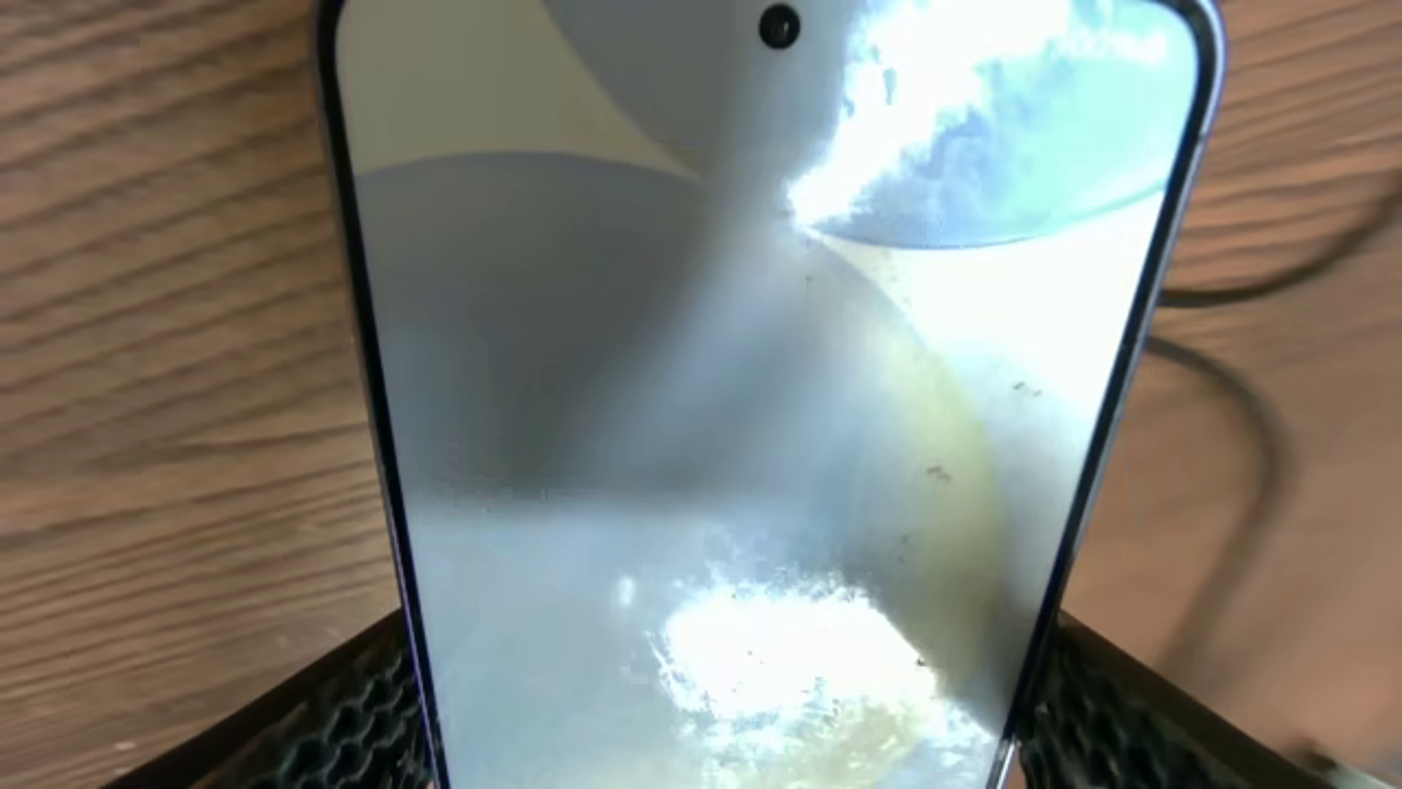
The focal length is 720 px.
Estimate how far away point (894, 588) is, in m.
0.080
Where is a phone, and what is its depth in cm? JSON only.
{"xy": [756, 233], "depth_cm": 6.6}
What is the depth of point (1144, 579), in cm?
28.4
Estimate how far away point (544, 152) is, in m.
0.064
